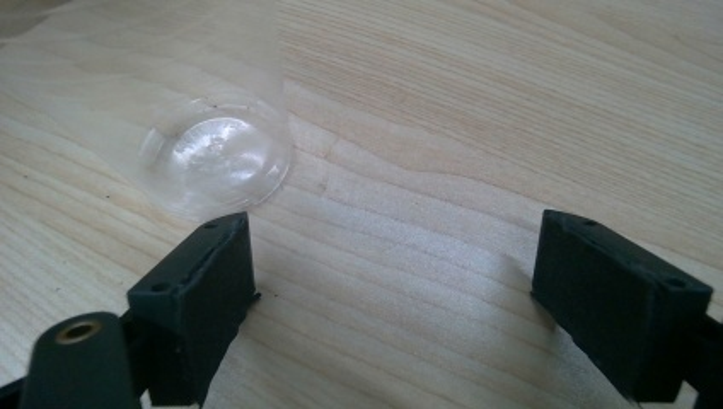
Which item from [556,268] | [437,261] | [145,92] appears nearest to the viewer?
[556,268]

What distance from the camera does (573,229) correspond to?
77mm

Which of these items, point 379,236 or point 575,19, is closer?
point 379,236

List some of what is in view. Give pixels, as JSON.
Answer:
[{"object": "glass", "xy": [217, 157]}]

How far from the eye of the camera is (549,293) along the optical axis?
0.09 metres

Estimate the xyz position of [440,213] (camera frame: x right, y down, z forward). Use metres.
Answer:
(0.025, 0.003, 0.114)

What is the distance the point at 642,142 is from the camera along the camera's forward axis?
0.13 meters

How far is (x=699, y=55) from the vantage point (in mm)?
149

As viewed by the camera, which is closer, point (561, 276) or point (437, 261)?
point (561, 276)

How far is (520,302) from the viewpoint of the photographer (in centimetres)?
10.1

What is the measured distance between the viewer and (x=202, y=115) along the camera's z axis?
0.13m

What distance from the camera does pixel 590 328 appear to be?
72mm

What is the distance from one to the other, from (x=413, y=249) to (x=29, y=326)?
0.345ft

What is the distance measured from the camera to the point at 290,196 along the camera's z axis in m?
0.12

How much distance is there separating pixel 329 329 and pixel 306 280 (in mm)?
15

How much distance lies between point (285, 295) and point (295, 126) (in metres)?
0.06

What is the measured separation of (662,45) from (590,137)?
66 mm

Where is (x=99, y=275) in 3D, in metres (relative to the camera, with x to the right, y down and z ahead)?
(-0.074, 0.020, 0.104)
